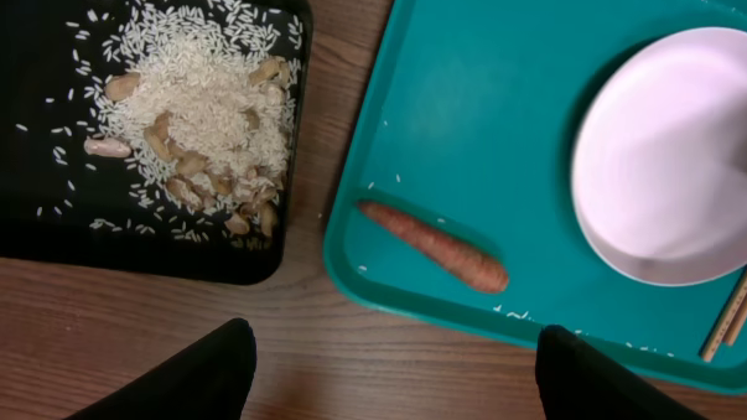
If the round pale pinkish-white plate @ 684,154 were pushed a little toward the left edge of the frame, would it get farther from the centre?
No
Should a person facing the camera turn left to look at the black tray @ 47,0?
No
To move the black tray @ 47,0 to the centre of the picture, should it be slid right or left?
Right
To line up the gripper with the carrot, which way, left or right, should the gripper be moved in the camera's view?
Right
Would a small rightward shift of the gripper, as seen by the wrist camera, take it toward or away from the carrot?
Toward
